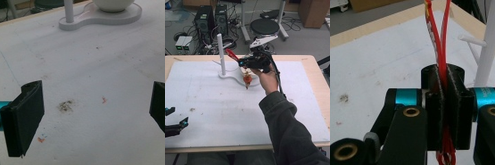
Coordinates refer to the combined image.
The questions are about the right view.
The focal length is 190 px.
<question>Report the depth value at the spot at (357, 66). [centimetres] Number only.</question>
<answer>44.7</answer>
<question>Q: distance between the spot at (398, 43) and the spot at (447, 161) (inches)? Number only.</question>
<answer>16.4</answer>
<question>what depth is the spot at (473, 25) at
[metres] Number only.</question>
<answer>0.502</answer>
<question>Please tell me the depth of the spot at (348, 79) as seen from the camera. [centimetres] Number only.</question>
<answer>42.5</answer>
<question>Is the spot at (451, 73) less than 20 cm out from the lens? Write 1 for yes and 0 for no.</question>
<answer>1</answer>
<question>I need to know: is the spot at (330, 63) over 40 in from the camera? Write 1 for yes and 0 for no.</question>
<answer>0</answer>
